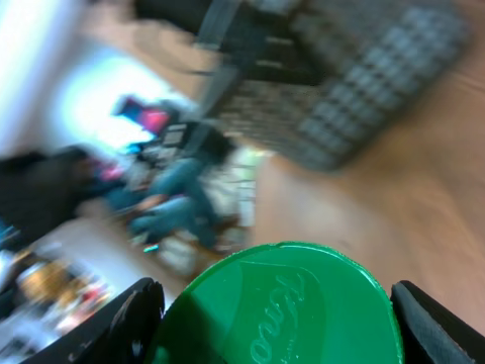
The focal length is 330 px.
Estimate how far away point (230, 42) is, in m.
0.306
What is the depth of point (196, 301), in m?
0.086
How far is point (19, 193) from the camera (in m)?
0.322
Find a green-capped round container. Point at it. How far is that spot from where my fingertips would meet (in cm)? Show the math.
Where the fingertips would meet: at (284, 301), depth ≈ 9.5 cm
Green-capped round container: at (286, 306), depth ≈ 8.2 cm
Forward = object depth - fingertip depth = 8.2 - 9.5 = -1.3 cm
Right of the fingertips ≈ 0.1 cm
Down from the fingertips ≈ -0.3 cm
Straight-line distance = √(forward² + right² + down²) = √((-1.3)² + 0.1² + (-0.3)²) = 1.3 cm
